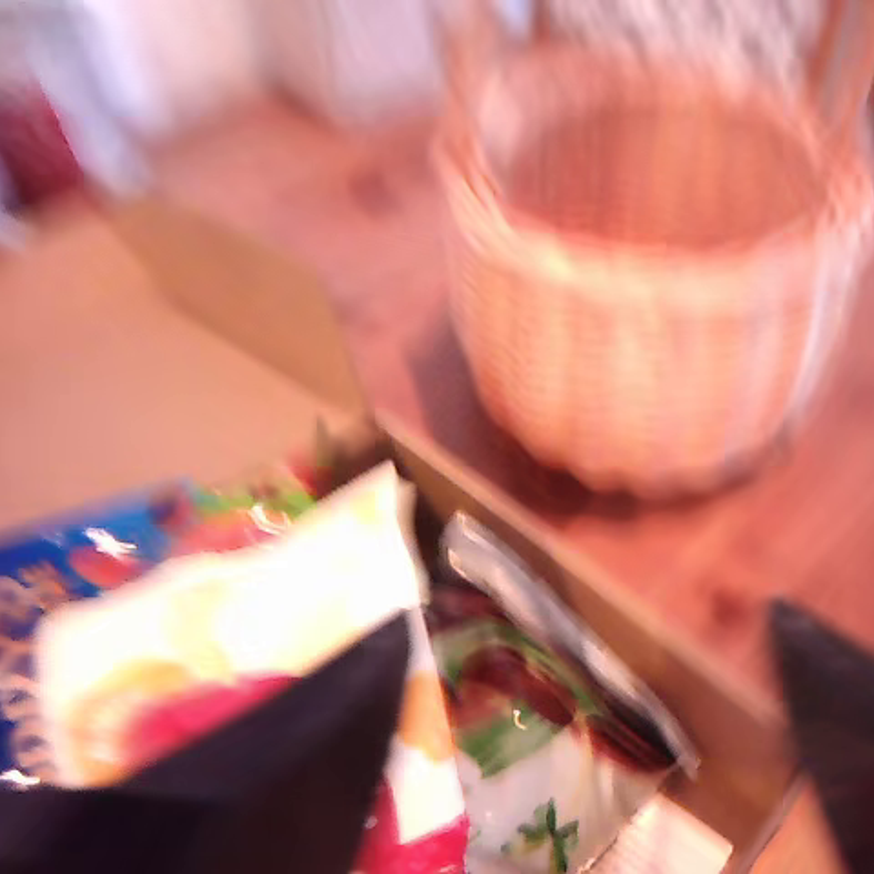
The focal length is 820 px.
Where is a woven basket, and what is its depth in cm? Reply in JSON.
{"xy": [661, 226], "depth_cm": 46.3}
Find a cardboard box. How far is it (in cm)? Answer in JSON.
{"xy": [152, 346], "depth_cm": 37.3}
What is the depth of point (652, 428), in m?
0.34
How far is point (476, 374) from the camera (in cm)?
36.0
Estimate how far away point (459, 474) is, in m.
0.30
